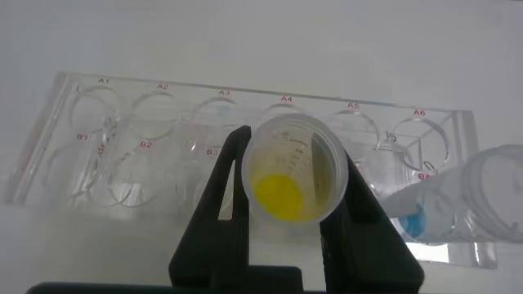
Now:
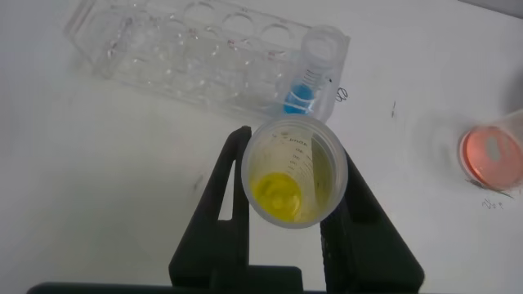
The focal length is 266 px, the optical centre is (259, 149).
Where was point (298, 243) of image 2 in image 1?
out of view
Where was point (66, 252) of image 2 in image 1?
out of view
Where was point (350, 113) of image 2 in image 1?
hidden
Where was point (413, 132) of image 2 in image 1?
out of view
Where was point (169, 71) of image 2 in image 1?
[176, 185]
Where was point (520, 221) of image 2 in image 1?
out of view
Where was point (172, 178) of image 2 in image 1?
out of view
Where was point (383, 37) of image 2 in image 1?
[454, 72]
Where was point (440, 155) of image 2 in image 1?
out of view
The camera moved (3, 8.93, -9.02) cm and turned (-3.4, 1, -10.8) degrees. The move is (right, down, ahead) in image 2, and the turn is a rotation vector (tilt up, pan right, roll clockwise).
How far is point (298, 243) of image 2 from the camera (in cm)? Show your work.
Same point in image 1: out of view, so can't triangulate
Depth by eye ≈ 25.6 cm
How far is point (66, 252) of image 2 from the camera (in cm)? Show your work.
Same point in image 1: out of view, so can't triangulate
Depth by eye ≈ 24.1 cm
